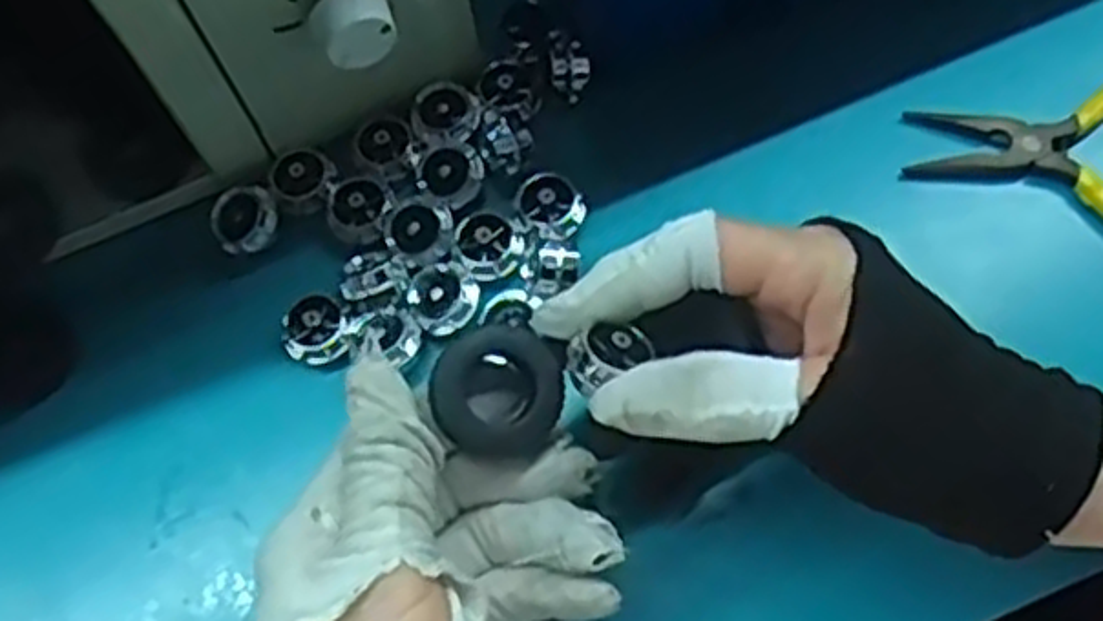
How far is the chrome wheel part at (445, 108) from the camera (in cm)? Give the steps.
Opposite edges: (410, 113), (481, 113)
True span ~ 2.6 cm
Apparent span = 481 - 410 = 71 px
Focal length ~ 1160 px
Distance from the camera = focal length * true span / apparent span = 1160 * 2.6 / 71 = 42.5 cm
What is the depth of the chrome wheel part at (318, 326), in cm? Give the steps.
Opposite edges: (314, 294), (314, 366)
True span ~ 2.5 cm
Apparent span = 366 - 294 = 72 px
Distance from the camera = focal length * true span / apparent span = 1160 * 2.5 / 72 = 40.3 cm
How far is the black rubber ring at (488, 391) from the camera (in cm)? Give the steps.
Opposite edges: (428, 391), (564, 391)
True span ~ 4.0 cm
Apparent span = 564 - 428 = 136 px
Distance from the camera = focal length * true span / apparent span = 1160 * 4.0 / 136 = 34.1 cm
